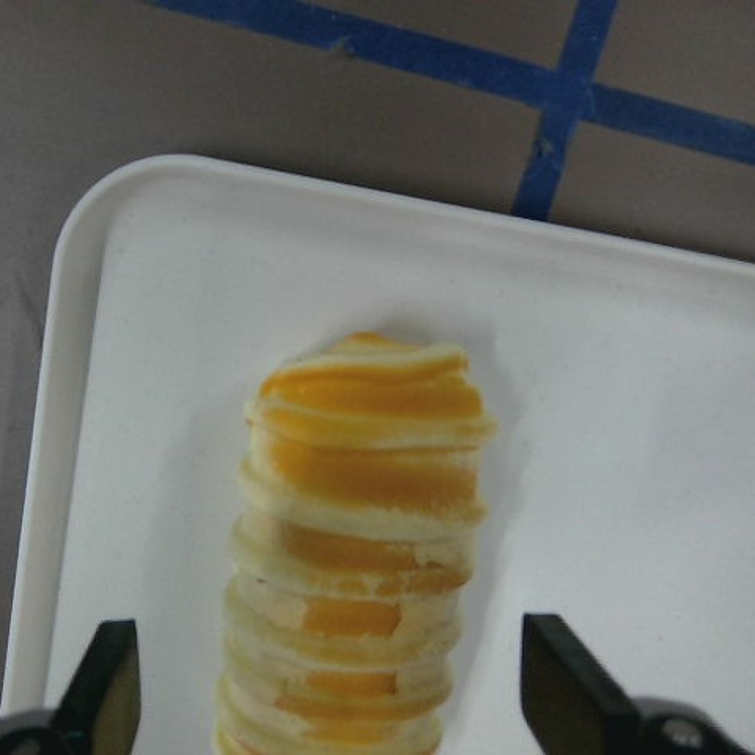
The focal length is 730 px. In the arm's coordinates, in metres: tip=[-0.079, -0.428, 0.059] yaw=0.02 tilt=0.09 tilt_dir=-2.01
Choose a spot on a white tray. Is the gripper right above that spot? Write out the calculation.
White tray: at (647, 471)
Going straight down, the gripper lands at: (325, 604)
Offset right in the picture ≈ 0.094 m
Offset up in the picture ≈ 0.021 m
Picture right, in the arm's axes = (cos(yaw), sin(yaw)) = (cos(0.02), sin(0.02)) = (1.000, 0.020)
Picture up, in the arm's axes = (-sin(yaw), cos(yaw)) = (-0.020, 1.000)
Move = offset right · picture right + offset up · picture up = 0.094 · (1.000, 0.020) + 0.021 · (-0.020, 1.000) = (0.094, 0.023) m
Goal = tip + move = (-0.079, -0.428) + (0.094, 0.023) = (0.015, -0.405) m
Distance to move = √(0.094² + 0.023²) = 0.097 m
Lined up (within 0.02 m)? 0.097 ≥ 0.02, so no
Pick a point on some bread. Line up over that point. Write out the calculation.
Bread: at (359, 519)
Going straight down, the gripper lands at: (325, 604)
Offset right in the picture ≈ 0.007 m
Offset up in the picture ≈ 0.023 m
Picture right, in the arm's axes = (cos(yaw), sin(yaw)) = (cos(0.02), sin(0.02)) = (1.000, 0.020)
Picture up, in the arm's axes = (-sin(yaw), cos(yaw)) = (-0.020, 1.000)
Move = offset right · picture right + offset up · picture up = 0.007 · (1.000, 0.020) + 0.023 · (-0.020, 1.000) = (0.007, 0.023) m
Goal = tip + move = (-0.079, -0.428) + (0.007, 0.023) = (-0.072, -0.405) m
Distance to move = √(0.007² + 0.023²) = 0.024 m
Lined up before moving (within 0.02 m)? 0.024 ≥ 0.02, so no
